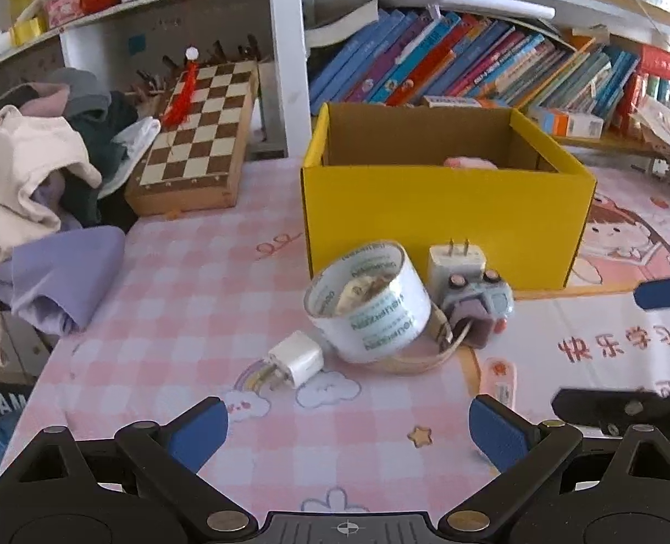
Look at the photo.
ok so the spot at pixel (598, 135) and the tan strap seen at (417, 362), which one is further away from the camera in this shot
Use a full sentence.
Ranking the spot at pixel (598, 135) and the tan strap seen at (417, 362) by depth, the farther comes out as the spot at pixel (598, 135).
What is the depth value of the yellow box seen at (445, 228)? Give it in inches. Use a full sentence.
Seen from the camera, the yellow box seen at (445, 228) lies at a depth of 12.6 in.
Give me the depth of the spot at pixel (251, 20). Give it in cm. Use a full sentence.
In this image, the depth of the spot at pixel (251, 20) is roughly 75.2 cm.
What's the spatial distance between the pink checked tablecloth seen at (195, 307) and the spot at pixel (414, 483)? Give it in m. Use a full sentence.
The straight-line distance between the pink checked tablecloth seen at (195, 307) and the spot at pixel (414, 483) is 0.246 m.
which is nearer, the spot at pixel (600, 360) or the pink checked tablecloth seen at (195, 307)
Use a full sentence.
Depth-wise, of the spot at pixel (600, 360) and the pink checked tablecloth seen at (195, 307), the nearer is the spot at pixel (600, 360).
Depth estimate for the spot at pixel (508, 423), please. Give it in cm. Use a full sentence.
From the lens, the spot at pixel (508, 423) is about 10.4 cm away.
